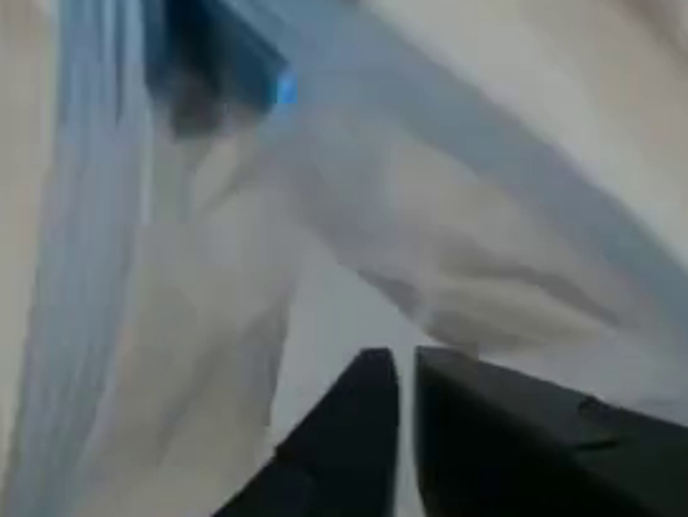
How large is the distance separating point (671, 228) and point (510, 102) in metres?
0.074

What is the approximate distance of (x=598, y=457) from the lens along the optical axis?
0.214 feet

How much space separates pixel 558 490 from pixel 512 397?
0.019 meters

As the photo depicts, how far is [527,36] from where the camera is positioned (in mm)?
318

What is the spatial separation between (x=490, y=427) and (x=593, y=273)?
187mm

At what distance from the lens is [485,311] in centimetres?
25.0

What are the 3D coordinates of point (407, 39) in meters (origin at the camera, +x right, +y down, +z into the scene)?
(0.025, -0.087, 0.321)

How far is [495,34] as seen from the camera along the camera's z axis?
12.61 inches

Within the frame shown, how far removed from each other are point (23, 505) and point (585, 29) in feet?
0.852

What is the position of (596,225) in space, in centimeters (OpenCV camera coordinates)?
(8.1, -1.1, 26.6)

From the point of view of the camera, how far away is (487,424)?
8.0 centimetres

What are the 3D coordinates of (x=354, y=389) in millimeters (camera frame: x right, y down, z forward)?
(1, 14, 89)

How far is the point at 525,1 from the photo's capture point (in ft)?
1.084

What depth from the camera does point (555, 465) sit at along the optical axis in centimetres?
6.7

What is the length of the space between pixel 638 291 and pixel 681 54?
110 mm

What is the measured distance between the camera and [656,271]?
0.254 m

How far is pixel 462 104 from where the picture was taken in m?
0.300

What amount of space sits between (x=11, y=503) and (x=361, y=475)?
0.608ft
